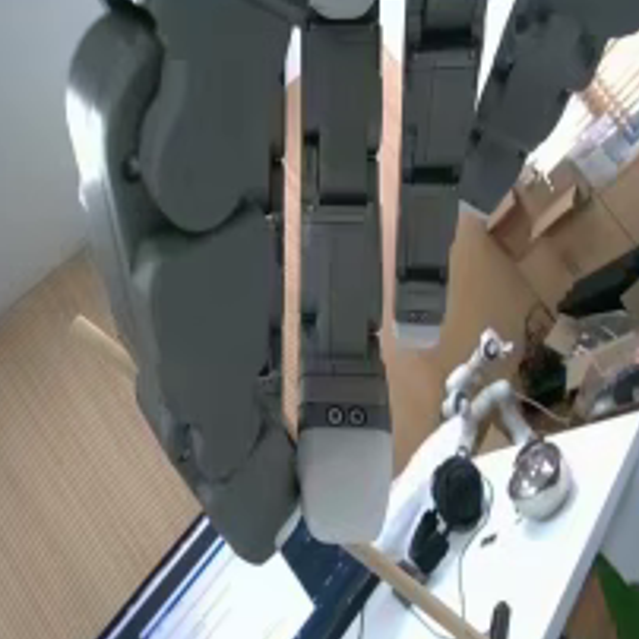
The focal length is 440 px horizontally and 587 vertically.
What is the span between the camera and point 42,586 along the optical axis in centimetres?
212.2

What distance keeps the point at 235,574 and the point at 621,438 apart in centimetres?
71.8

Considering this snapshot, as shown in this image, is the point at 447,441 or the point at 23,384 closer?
the point at 447,441

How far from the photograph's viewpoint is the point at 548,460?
75.7cm

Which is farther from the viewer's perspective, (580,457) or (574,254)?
(574,254)

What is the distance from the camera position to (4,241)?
2.05 metres

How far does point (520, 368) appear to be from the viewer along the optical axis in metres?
3.03

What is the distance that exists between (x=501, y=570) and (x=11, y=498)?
2409 mm

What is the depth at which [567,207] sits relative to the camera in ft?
8.71

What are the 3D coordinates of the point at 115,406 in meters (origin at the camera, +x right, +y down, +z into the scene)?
(-1.152, 0.370, 2.435)

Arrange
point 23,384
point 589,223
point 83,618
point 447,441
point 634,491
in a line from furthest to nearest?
point 589,223, point 23,384, point 83,618, point 447,441, point 634,491

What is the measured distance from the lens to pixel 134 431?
2.42 metres

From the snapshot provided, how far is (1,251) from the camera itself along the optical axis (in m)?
2.08

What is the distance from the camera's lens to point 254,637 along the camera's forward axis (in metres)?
0.83

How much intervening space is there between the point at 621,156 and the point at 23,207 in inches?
125.36

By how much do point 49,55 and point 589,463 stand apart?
6.088 feet

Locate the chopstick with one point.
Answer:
(422, 596)

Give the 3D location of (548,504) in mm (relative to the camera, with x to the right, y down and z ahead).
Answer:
(378, 230, 715)
